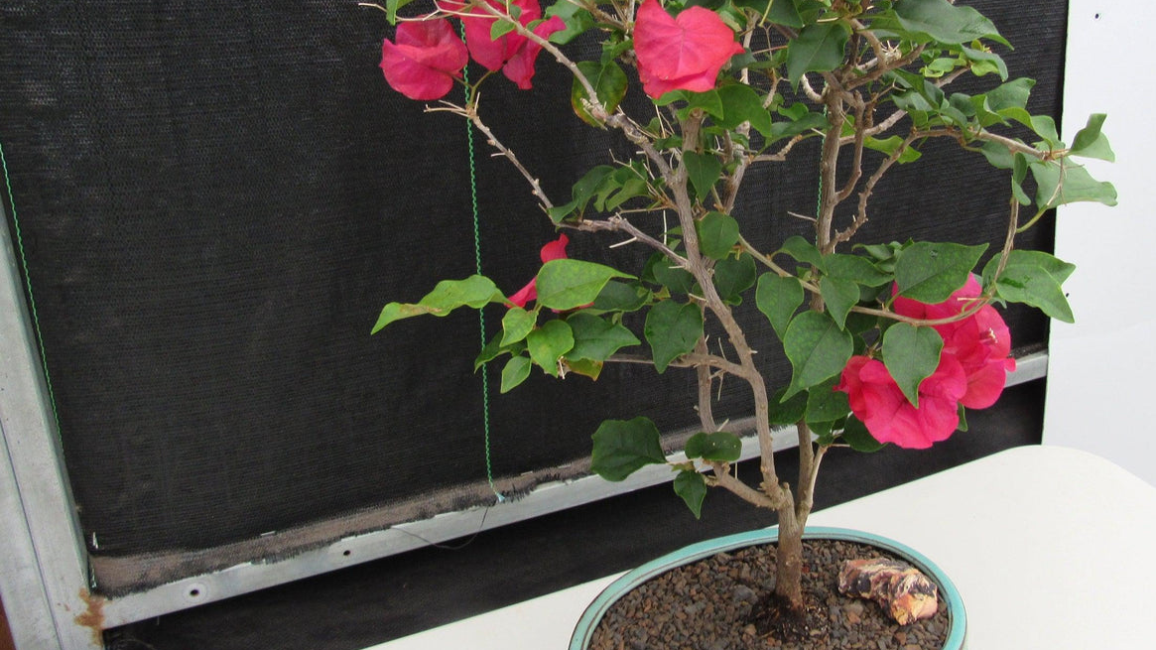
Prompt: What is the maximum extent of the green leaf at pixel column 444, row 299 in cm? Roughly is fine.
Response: 6

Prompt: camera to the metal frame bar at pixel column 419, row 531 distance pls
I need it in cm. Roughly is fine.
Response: 90

